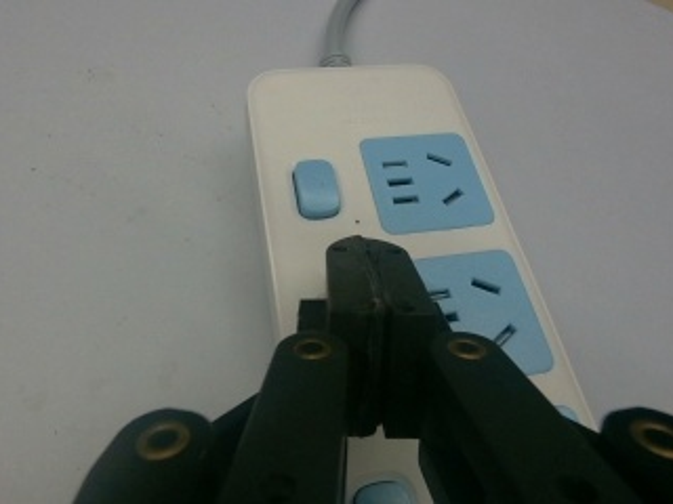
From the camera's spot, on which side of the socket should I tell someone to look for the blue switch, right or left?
left
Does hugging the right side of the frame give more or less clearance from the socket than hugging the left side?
less
